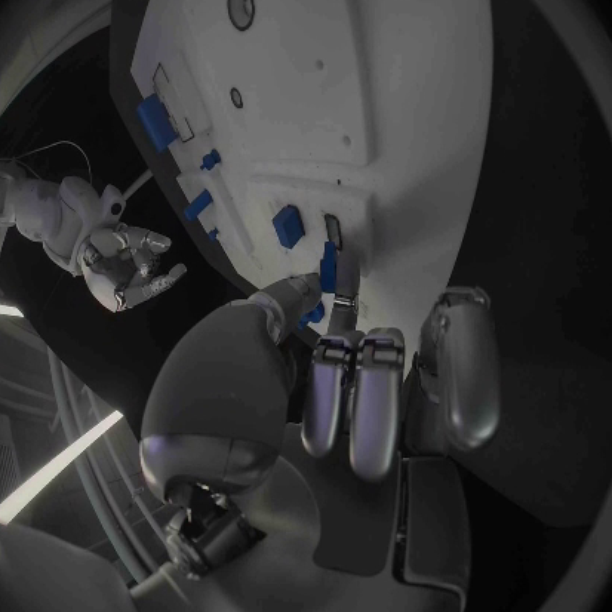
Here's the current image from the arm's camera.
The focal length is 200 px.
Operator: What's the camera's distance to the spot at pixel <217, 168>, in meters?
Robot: 0.193 metres
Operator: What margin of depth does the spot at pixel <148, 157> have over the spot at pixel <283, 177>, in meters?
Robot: 0.240 metres
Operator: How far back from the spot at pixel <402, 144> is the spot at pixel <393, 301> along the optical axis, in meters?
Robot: 0.072 metres
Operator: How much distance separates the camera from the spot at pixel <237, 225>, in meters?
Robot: 0.236 metres
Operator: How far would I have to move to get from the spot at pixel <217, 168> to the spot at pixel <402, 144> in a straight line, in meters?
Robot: 0.197 metres
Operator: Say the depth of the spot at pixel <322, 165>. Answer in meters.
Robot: 0.112 metres
